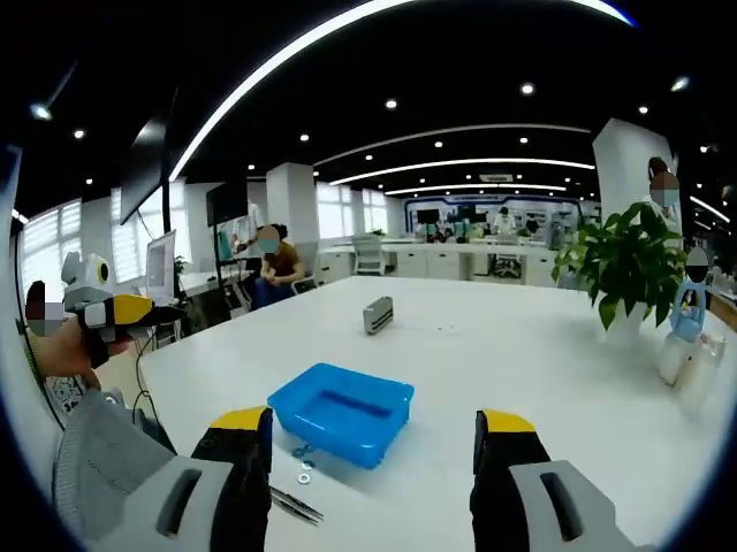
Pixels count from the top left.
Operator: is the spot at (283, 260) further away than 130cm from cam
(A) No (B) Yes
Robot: B
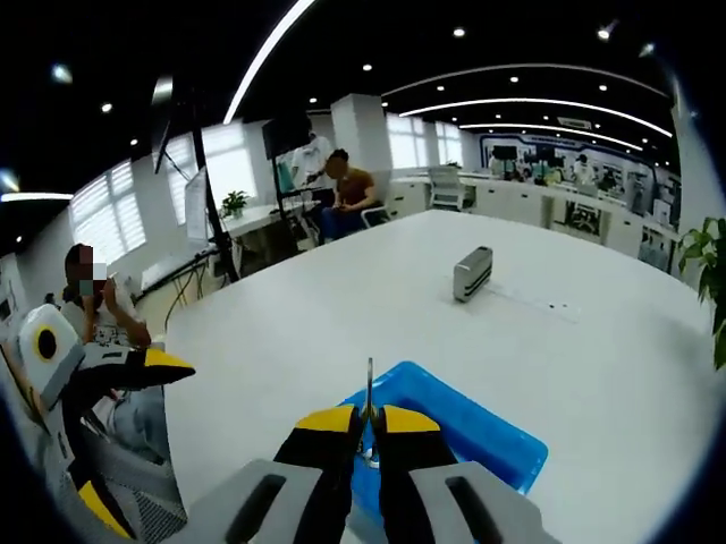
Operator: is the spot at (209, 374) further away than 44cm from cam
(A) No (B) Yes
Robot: A
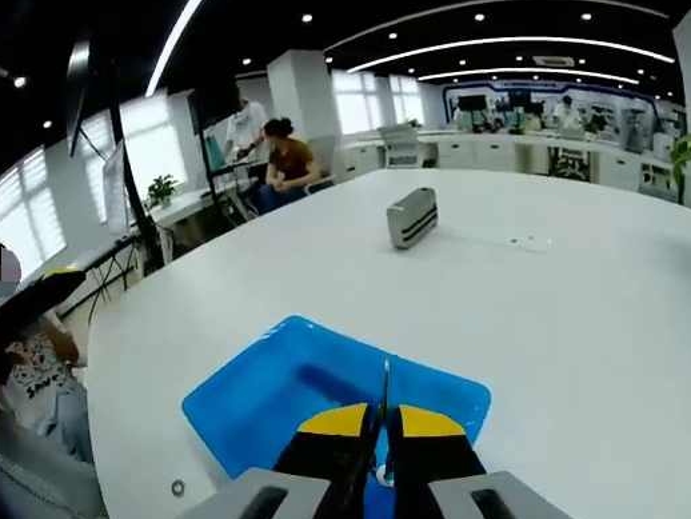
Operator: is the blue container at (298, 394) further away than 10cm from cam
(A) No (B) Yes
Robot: B
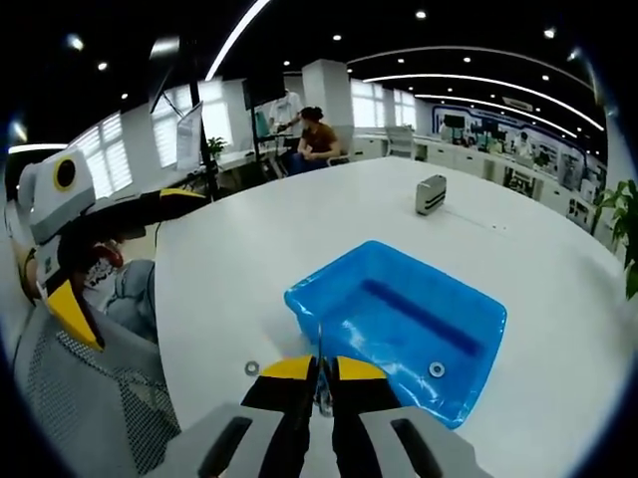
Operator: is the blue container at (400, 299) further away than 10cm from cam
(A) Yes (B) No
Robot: A
